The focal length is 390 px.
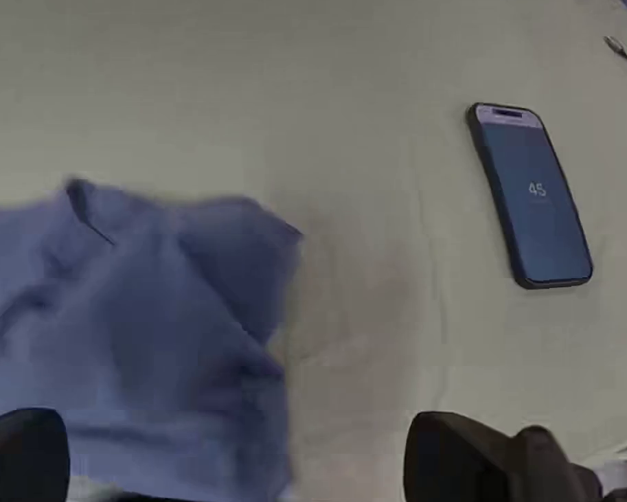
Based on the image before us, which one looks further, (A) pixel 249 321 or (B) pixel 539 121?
(B) pixel 539 121

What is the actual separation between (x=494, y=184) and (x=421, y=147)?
0.060 meters

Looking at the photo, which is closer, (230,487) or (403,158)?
(230,487)

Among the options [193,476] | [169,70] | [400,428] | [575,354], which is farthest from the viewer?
[169,70]

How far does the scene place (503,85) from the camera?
12.06 inches

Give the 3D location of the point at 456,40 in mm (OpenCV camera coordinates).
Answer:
(142, -193, 322)

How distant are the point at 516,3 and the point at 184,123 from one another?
0.404m

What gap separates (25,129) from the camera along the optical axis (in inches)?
9.51

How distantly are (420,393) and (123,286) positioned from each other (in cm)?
16.6

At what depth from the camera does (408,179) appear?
0.847 feet

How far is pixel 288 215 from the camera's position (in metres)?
0.238

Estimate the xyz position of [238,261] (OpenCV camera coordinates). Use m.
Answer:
(-0.031, 0.005, 0.159)

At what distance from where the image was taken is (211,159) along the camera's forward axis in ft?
0.812

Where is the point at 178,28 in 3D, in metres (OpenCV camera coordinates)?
(-0.113, -0.199, 0.295)

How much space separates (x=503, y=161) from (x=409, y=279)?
12.3 cm

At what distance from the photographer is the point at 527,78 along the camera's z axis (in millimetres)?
314

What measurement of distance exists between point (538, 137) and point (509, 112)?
0.031 metres

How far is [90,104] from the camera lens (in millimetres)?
256

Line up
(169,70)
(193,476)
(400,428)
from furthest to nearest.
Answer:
(169,70) → (400,428) → (193,476)

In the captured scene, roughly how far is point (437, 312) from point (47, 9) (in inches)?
18.66

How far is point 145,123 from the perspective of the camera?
253 mm

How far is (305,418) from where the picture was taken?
198 mm

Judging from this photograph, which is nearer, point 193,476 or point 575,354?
point 193,476
